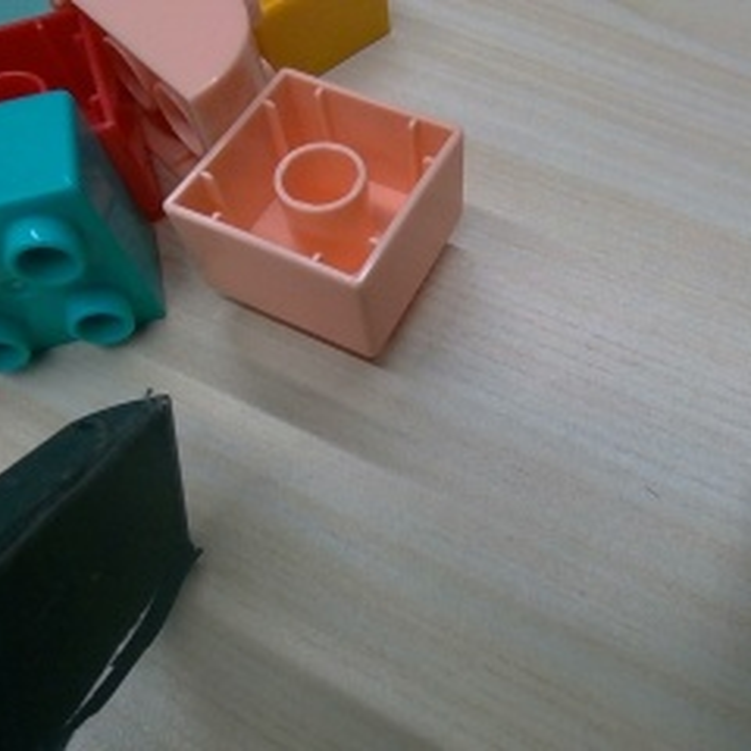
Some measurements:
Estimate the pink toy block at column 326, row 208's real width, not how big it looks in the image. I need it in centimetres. 3.6 centimetres
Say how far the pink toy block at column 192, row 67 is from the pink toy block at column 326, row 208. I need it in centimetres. 2.8 centimetres
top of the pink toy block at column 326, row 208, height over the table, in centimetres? 2.4 centimetres
